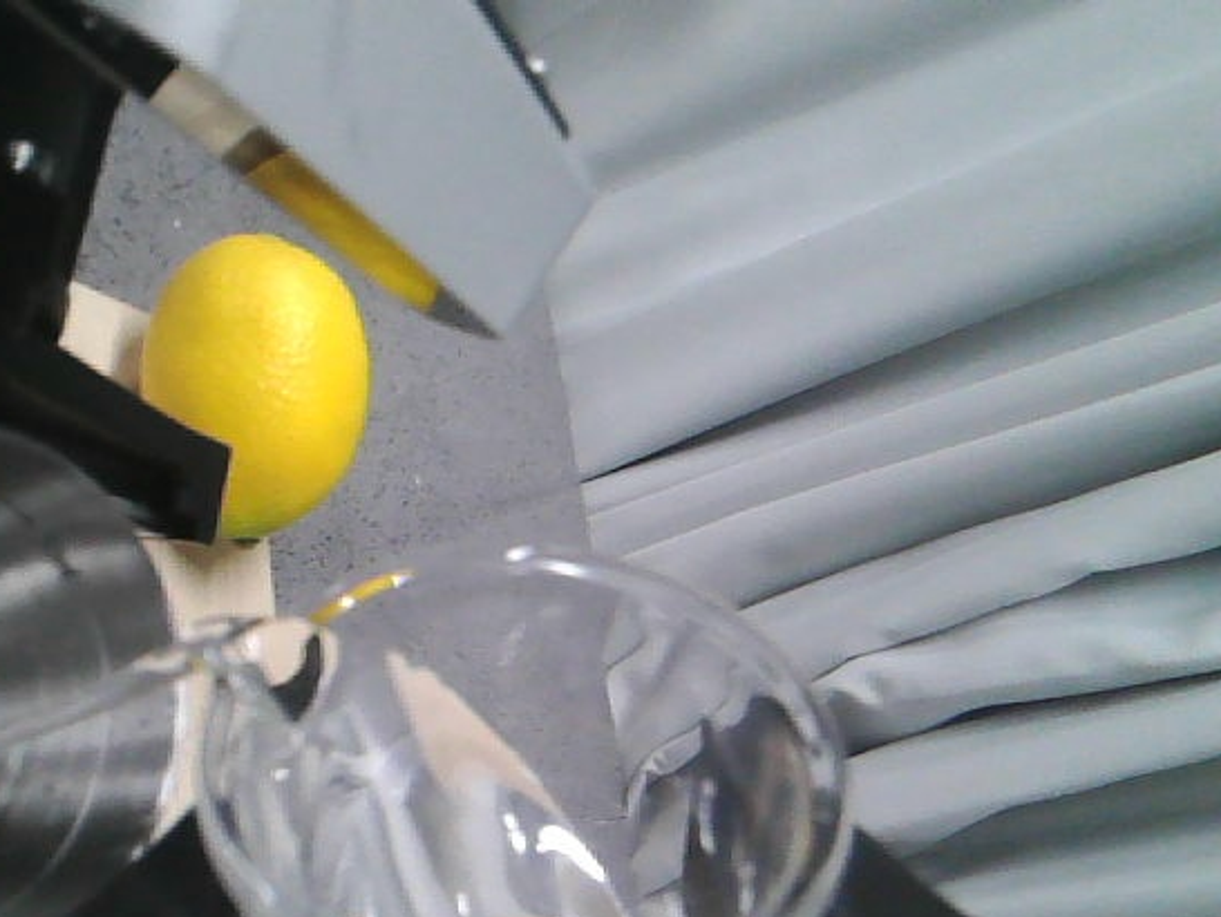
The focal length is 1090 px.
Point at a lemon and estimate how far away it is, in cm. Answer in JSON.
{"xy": [256, 347], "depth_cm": 28.7}
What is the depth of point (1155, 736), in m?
0.492
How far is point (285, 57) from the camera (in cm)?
8.6
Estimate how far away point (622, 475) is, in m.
0.678
